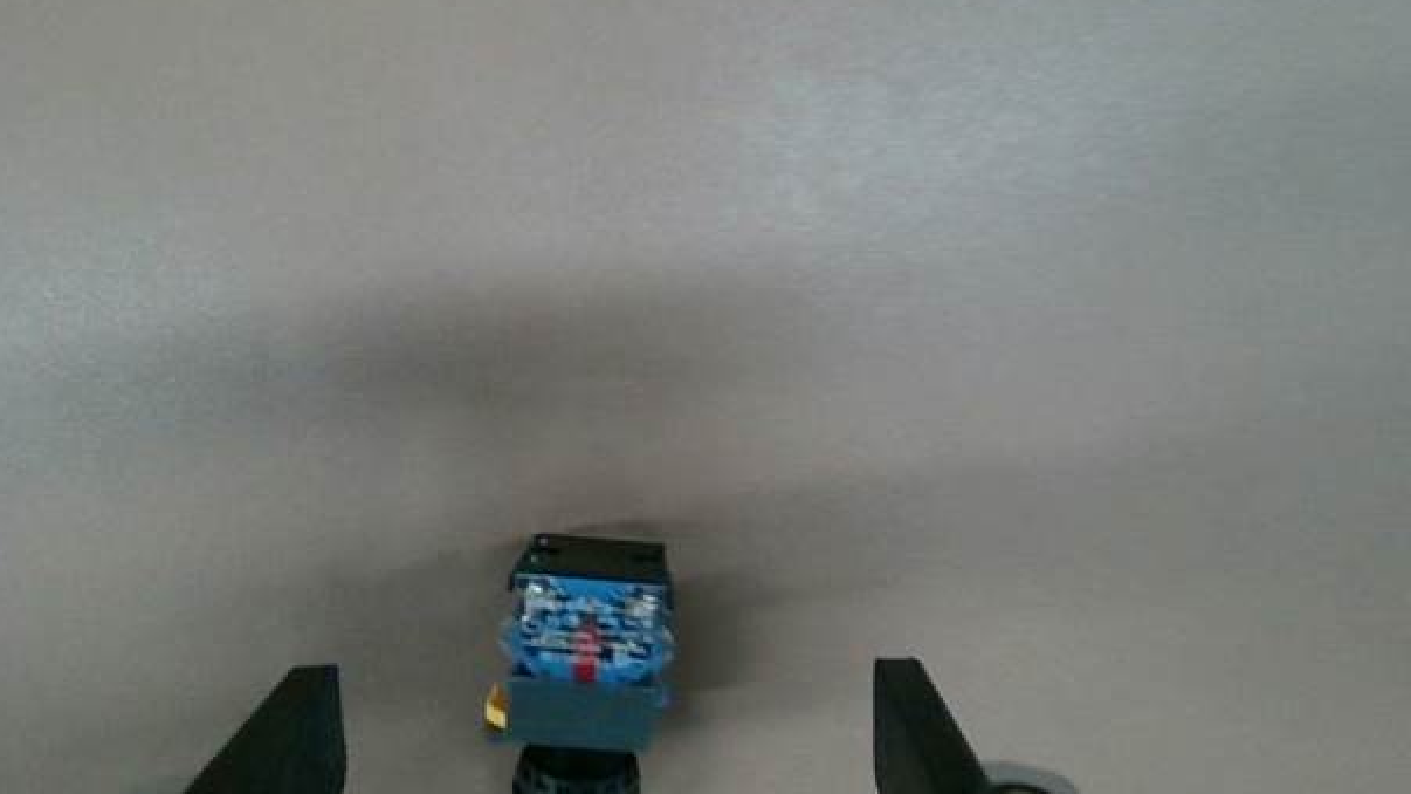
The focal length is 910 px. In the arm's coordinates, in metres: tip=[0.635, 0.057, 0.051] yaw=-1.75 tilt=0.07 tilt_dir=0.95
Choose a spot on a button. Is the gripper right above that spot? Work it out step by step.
Button: at (588, 652)
Where the gripper would land: (625, 609)
Gap right in the image ~ -0.009 m
Gap up in the image ~ -0.009 m
Image right, in the arm's axes = (cos(yaw), sin(yaw)) = (cos(-1.75), sin(-1.75)) = (-0.178, -0.984)
Image up, in the arm's axes = (-sin(yaw), cos(yaw)) = (0.984, -0.178)
Move = gap right * image right + gap up * image up = -0.009 * (-0.178, -0.984) + (-0.009) * (0.984, -0.178) = (-0.007, 0.010) m
Target = tip + move = (0.635, 0.057) + (-0.007, 0.010) = (0.628, 0.067) m
Length of the move = sqrt((-0.007)**2 + 0.010**2) = 0.012 m
Lined up (within 0.02 m)? 0.012 < 0.02, so yes
